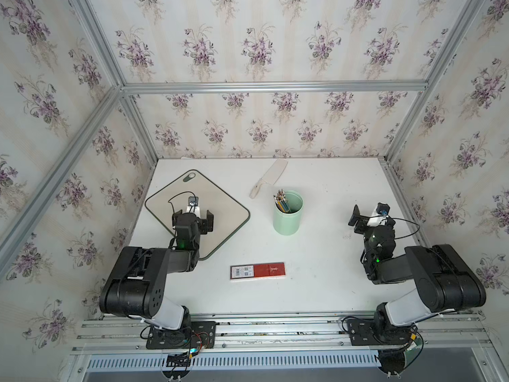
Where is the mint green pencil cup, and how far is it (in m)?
(285, 223), 0.888 m
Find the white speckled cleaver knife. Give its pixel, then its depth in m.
(271, 176), 1.162 m
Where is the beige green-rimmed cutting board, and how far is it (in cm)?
(229, 216), 100.7 cm
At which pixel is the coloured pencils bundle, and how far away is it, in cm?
(283, 204), 86.2 cm
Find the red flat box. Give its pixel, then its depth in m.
(238, 271), 0.860 m
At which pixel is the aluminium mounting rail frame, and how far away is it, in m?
(251, 348), 0.732 m
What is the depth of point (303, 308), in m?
0.798
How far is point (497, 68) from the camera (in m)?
0.730
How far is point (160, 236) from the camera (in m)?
0.667
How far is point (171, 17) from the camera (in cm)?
81.2
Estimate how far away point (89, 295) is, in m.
0.805
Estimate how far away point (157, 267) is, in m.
0.477
